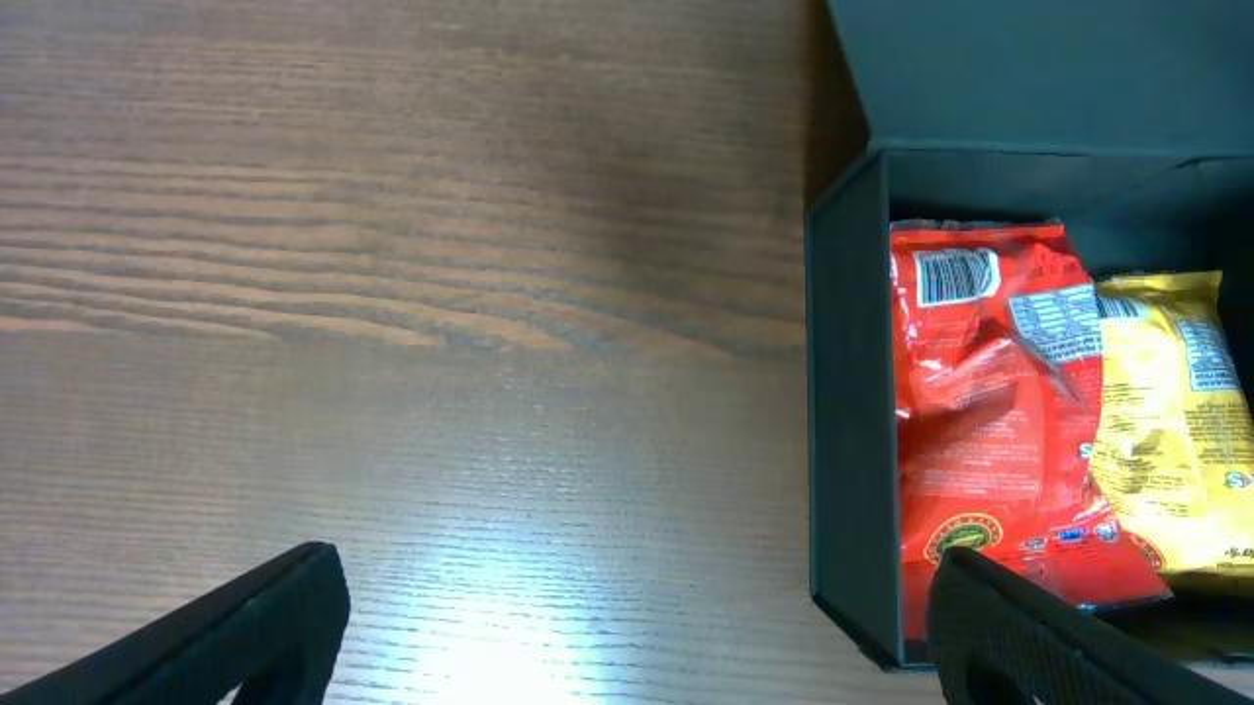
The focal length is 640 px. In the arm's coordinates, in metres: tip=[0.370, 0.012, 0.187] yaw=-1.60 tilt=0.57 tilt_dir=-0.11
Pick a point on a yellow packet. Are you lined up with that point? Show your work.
Yellow packet: at (1172, 443)
Spot straight below the gripper: (607, 477)
Error right in the picture ≈ 0.227 m
Error up in the picture ≈ 0.017 m
Picture right, in the arm's axes = (cos(yaw), sin(yaw)) = (cos(-1.60), sin(-1.60)) = (-0.029, -1.000)
Picture up, in the arm's axes = (-sin(yaw), cos(yaw)) = (1.000, -0.029)
Move = error right · picture right + error up · picture up = 0.227 · (-0.029, -1.000) + 0.017 · (1.000, -0.029) = (0.010, -0.227) m
Goal = tip + move = (0.370, 0.012) + (0.010, -0.227) = (0.380, -0.215) m
Distance to move = √(0.010² + (-0.227)²) = 0.227 m
Lined up (within 0.02 m)? 0.227 ≥ 0.02, so no
